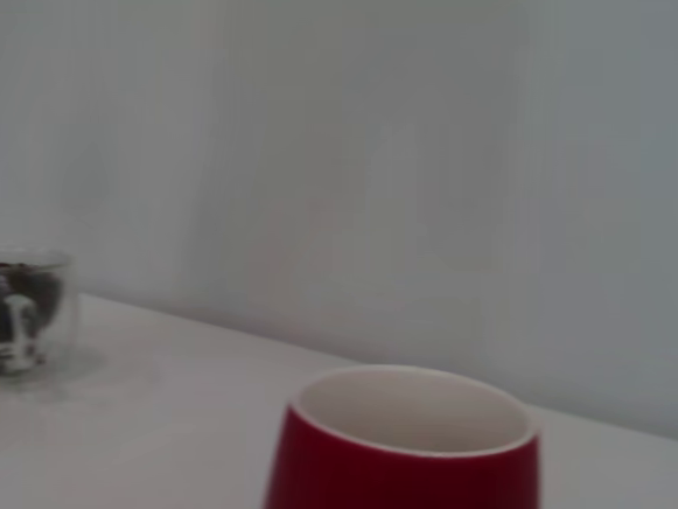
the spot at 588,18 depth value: 470 mm
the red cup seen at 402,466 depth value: 244 mm
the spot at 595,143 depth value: 481 mm
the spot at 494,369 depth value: 539 mm
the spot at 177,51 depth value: 620 mm
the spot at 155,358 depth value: 553 mm
